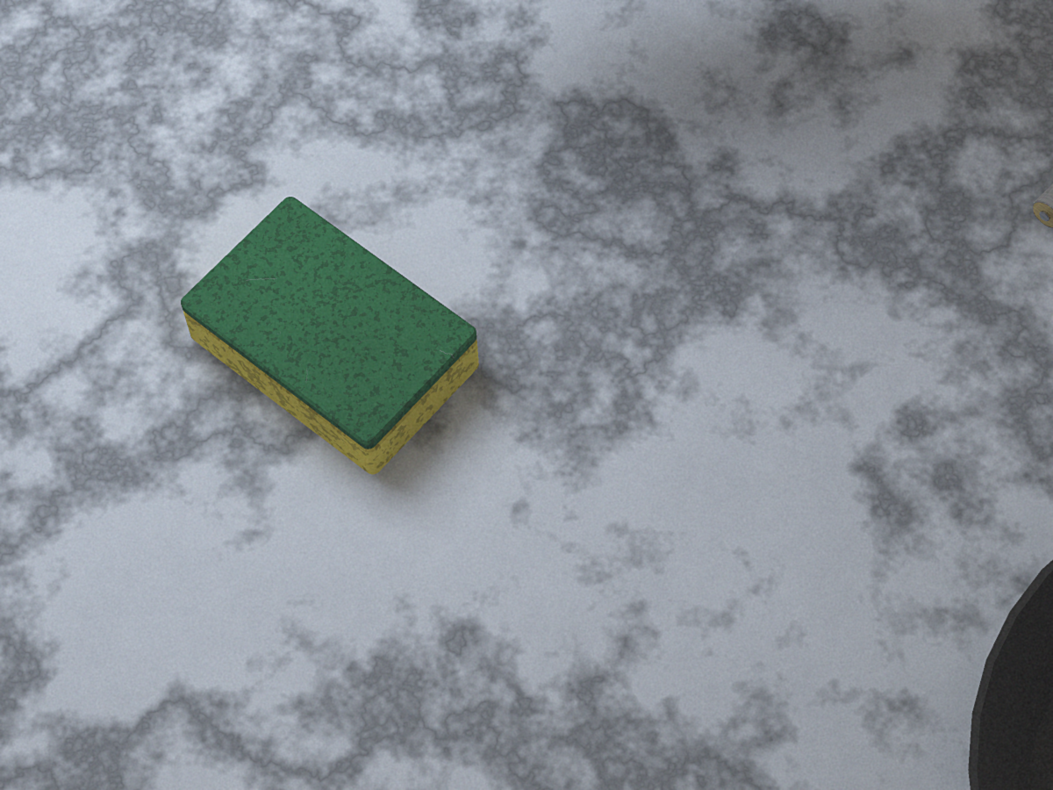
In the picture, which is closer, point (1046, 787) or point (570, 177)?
point (1046, 787)

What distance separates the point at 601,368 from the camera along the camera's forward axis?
0.914 meters

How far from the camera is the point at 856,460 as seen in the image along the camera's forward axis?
893 millimetres

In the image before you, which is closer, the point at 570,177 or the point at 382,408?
the point at 382,408

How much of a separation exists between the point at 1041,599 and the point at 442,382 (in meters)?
0.243

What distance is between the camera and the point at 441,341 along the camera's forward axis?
0.888 meters

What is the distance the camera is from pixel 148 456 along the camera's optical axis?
89.9 centimetres

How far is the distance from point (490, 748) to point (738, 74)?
32.1 centimetres

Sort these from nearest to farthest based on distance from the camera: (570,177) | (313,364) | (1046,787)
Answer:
(1046,787), (313,364), (570,177)

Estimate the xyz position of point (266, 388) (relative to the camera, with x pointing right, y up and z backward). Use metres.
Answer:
(-0.103, 0.003, -0.902)

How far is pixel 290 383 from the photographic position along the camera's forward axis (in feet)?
2.888

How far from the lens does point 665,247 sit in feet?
3.084

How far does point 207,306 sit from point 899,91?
1.021 feet

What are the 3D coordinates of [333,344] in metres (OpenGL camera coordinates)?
(-0.076, 0.020, -0.888)

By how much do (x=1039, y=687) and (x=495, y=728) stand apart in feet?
0.658

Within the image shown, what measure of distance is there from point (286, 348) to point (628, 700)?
19.1cm

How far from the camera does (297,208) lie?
918mm

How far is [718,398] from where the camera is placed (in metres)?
0.907

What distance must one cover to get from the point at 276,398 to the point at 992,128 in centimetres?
32.4

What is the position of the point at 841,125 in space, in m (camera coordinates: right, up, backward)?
(0.134, 0.115, -0.967)

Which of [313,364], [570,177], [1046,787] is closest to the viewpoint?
[1046,787]

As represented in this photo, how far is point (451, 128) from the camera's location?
3.181 ft
